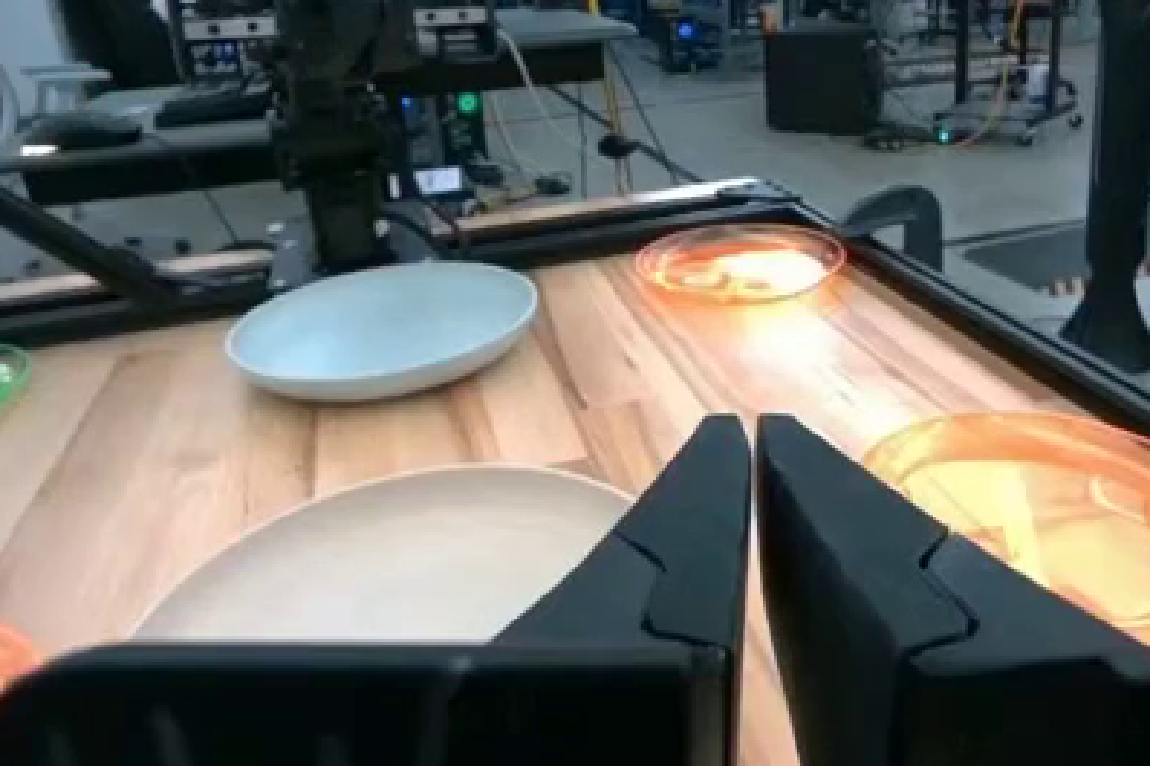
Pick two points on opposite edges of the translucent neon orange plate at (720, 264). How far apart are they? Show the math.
Actual size ≈ 15.7 cm
Edges: (637, 264), (842, 264)
Size in pixels = 842 - 637 = 205 px
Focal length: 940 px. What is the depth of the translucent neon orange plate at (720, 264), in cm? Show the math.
Distance = focal length × actual size / size in pixels = 940 × 15.7 / 205 = 72.0 cm
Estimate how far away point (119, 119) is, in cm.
108.0
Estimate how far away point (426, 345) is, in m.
0.606
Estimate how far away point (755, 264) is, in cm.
72.1
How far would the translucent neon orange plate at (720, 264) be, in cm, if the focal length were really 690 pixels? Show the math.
Distance = focal length × actual size / size in pixels = 690 × 15.7 / 205 = 52.8 cm
